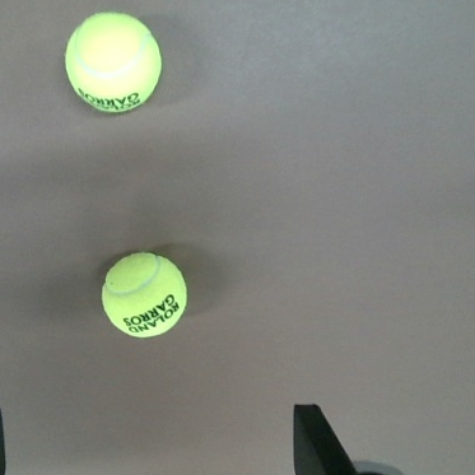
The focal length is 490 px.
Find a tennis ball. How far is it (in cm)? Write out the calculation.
Location: (111, 54)
Endpoints: (78, 26), (148, 96)
Span in the image = sqrt((148 - 78)^2 + (96 - 26)^2) = 99 px
True span: about 6.4 cm
Depth = focal length * true span / span in the image = 490 * 6.4 / 99 = 31.7 cm
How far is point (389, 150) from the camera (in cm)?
38.7
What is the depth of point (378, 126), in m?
0.383
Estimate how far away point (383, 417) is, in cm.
45.5
